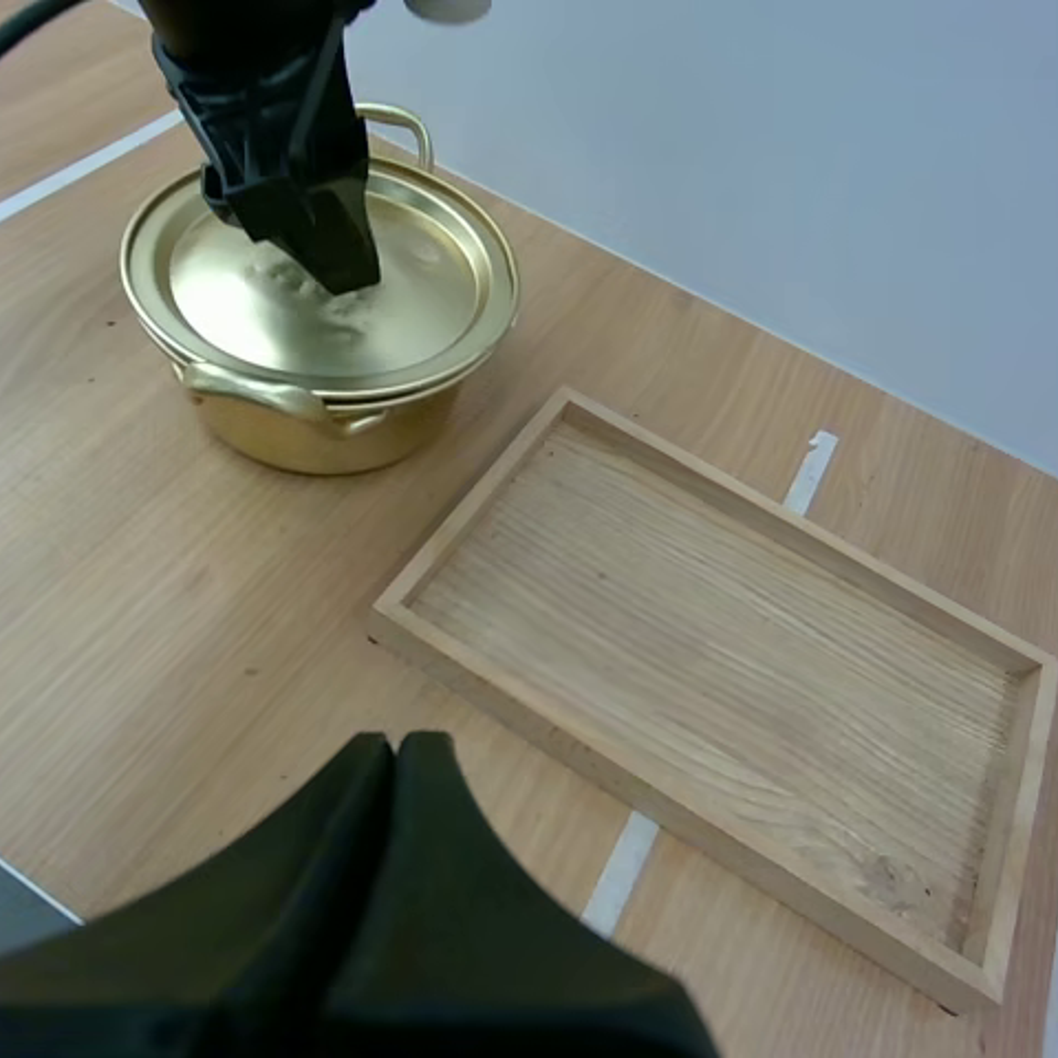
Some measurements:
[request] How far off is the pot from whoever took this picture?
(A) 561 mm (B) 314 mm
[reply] B
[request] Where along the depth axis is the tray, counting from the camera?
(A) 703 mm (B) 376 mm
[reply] B
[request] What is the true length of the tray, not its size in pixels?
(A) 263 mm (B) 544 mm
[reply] A
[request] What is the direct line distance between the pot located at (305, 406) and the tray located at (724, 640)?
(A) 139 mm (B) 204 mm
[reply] B
